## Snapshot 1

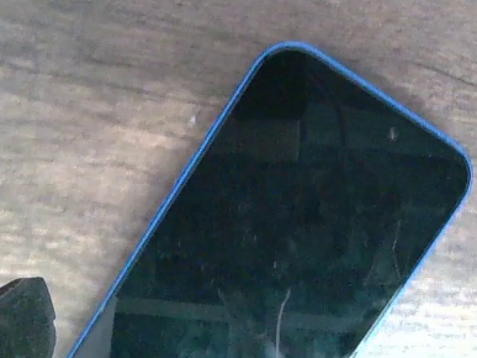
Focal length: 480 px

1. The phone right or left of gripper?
right
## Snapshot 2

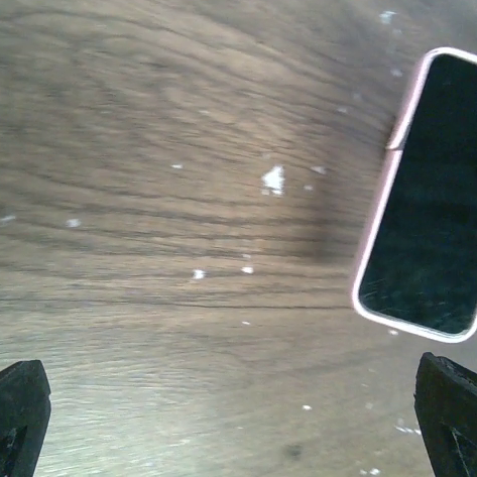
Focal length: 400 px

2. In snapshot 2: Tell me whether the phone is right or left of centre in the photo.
right
